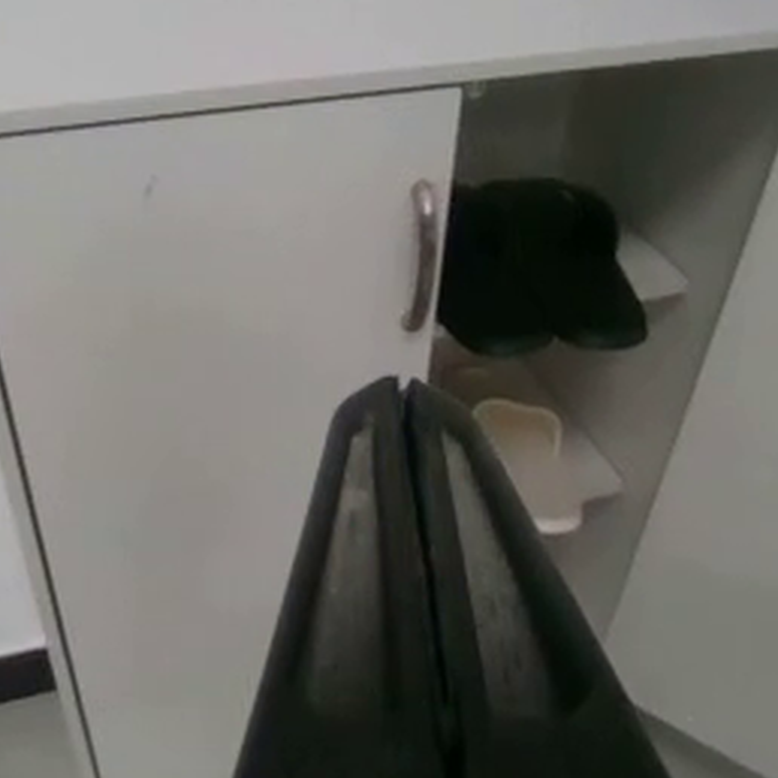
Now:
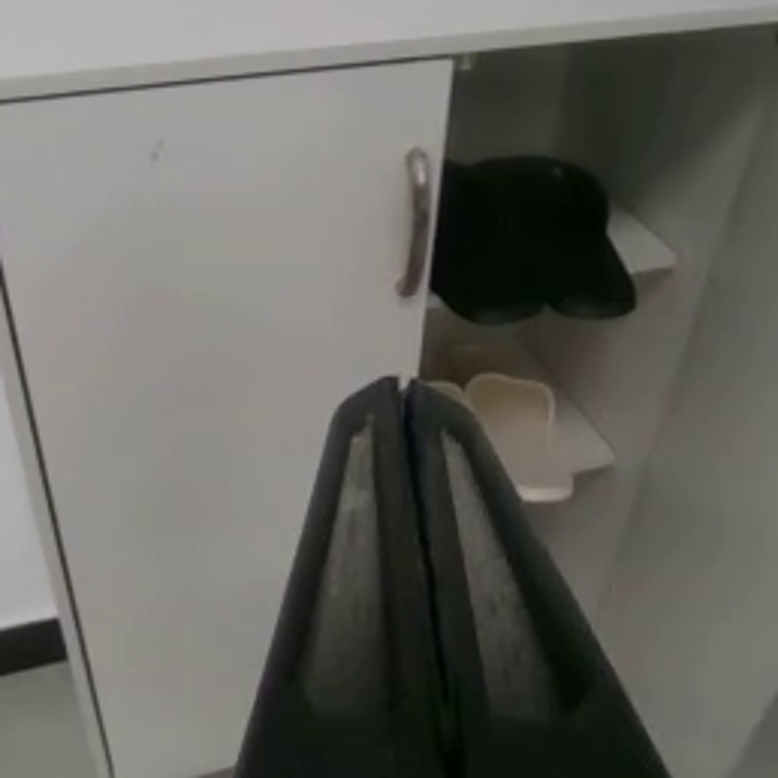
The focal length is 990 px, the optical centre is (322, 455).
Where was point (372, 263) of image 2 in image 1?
[376, 297]
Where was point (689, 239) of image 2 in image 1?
[701, 265]
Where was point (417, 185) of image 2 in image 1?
[423, 216]
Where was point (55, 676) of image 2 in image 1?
[45, 707]
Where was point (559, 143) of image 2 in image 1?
[566, 162]
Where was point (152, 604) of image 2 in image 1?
[148, 645]
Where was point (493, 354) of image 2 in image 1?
[498, 379]
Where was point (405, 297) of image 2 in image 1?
[411, 331]
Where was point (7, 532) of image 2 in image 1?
[0, 560]
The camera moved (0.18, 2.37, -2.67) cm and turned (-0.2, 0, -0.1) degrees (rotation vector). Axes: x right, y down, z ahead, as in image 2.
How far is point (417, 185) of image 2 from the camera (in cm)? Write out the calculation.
In image 1: (423, 216)
Lens distortion: small
With the camera's turn undone = (423, 216) rotated by (0.2, 0, 0.1) degrees = (424, 213)
Disparity in y = 213 - 185 = 28 px
Pixels from centre = 213 - 455 = -242 px
Depth = (focal length * move down - pixels from centre * move ahead) / disparity = (990 * 2.37 - (-242) * (-2.67)) / 28 = (2346.3 - 646.14) / 28 = 1700.16 / 28 = 60.7 cm
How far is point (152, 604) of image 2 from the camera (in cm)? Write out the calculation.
In image 1: (148, 645)
Lens distortion: small
With the camera's turn undone = (148, 645) rotated by (0.2, 0, 0.1) degrees = (148, 641)
Disparity in y = 641 - 604 = 37 px
Pixels from centre = 641 - 455 = 186 px
Depth = (focal length * move down - pixels from centre * move ahead) / disparity = (990 * 2.37 - 186 * (-2.67)) / 37 = (2346.3 - (-496.62)) / 37 = 2842.92 / 37 = 76.8 cm
